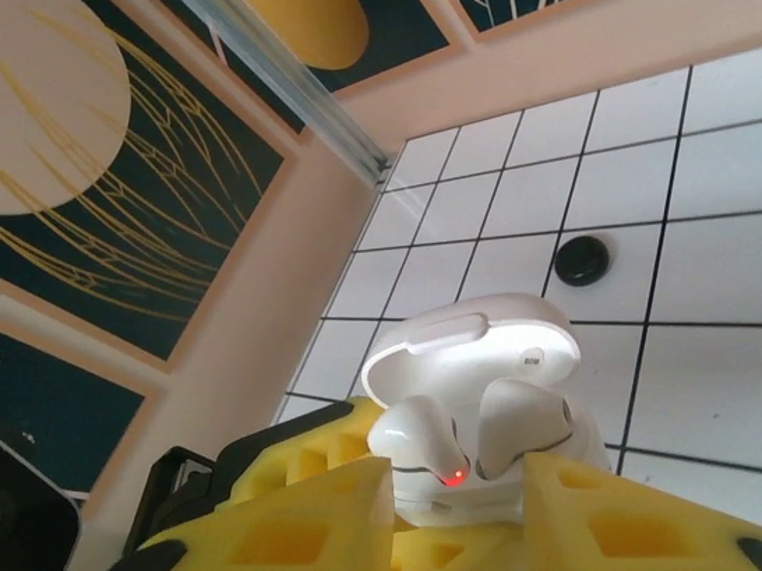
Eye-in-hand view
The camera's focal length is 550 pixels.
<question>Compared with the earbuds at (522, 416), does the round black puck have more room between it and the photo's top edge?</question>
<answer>no</answer>
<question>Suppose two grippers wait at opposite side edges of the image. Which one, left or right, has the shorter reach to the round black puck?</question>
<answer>right</answer>
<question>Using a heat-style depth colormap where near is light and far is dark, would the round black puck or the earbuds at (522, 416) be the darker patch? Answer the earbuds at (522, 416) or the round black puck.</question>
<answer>the round black puck</answer>
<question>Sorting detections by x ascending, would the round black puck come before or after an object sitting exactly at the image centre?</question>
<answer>after</answer>
